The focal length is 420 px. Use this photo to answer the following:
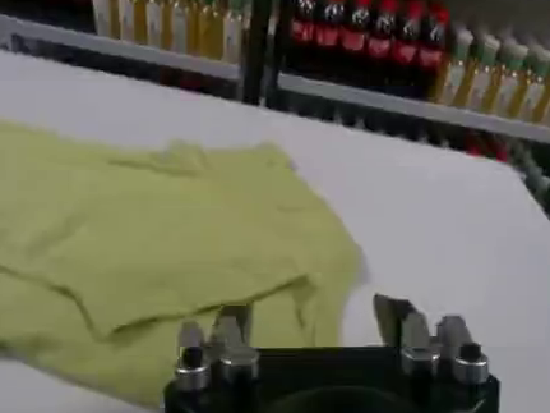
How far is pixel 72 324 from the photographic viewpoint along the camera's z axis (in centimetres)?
29.0

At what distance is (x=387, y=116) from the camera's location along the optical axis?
4.590ft

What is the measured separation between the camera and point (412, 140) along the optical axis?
1.365 meters

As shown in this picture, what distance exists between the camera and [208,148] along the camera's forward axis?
56.1 cm

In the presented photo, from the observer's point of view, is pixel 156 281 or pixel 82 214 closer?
pixel 156 281

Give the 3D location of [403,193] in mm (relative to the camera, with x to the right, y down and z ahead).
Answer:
(168, -17, 540)

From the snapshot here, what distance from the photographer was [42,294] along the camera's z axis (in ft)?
1.019

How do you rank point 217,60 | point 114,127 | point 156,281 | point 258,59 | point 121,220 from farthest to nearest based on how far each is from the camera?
point 217,60
point 258,59
point 114,127
point 121,220
point 156,281

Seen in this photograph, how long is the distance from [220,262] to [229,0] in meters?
1.008

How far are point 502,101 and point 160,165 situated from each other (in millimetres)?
1027

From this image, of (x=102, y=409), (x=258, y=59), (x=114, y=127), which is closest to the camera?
(x=102, y=409)

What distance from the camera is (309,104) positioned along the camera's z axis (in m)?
1.399

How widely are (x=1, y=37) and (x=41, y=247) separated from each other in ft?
4.831

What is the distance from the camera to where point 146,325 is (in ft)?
0.981

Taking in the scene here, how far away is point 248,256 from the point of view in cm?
38.3

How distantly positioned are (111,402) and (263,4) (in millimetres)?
992

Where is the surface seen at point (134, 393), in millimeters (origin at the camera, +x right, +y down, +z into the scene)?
(-84, 111, 255)

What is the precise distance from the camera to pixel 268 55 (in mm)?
1102

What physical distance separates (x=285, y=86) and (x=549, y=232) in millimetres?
842

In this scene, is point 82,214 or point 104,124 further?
point 104,124

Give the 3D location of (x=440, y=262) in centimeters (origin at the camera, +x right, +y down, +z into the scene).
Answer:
(17.0, 5.7, 42.0)

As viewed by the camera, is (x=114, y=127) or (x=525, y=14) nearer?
(x=114, y=127)

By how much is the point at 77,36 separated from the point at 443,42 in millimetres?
1005
